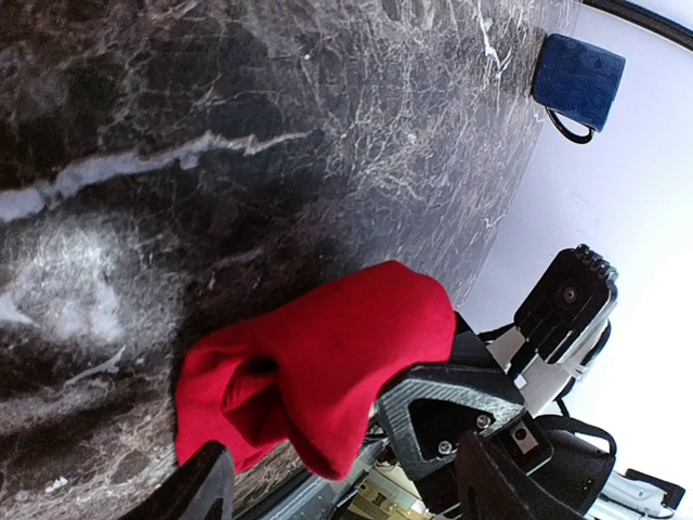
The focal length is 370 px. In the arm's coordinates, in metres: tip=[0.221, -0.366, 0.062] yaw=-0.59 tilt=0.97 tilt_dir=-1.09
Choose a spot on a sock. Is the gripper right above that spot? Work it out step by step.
Sock: at (314, 368)
Going straight down, the gripper lands at: (341, 452)
Offset right in the picture ≈ 0.009 m (as if seen from straight overhead; perspective puts the point's pixel left of the landing spot)
Offset up in the picture ≈ 0.019 m
Picture right, in the arm's axes = (cos(yaw), sin(yaw)) = (cos(-0.59), sin(-0.59)) = (0.831, -0.556)
Picture up, in the arm's axes = (-sin(yaw), cos(yaw)) = (0.556, 0.831)
Move = offset right · picture right + offset up · picture up = 0.009 · (0.831, -0.556) + 0.019 · (0.556, 0.831) = (0.018, 0.011) m
New position = tip + move = (0.221, -0.366) + (0.018, 0.011) = (0.239, -0.355) m
Distance to move = √(0.018² + 0.011²) = 0.021 m
Lined up (within 0.02 m)? 0.021 ≥ 0.02, so no
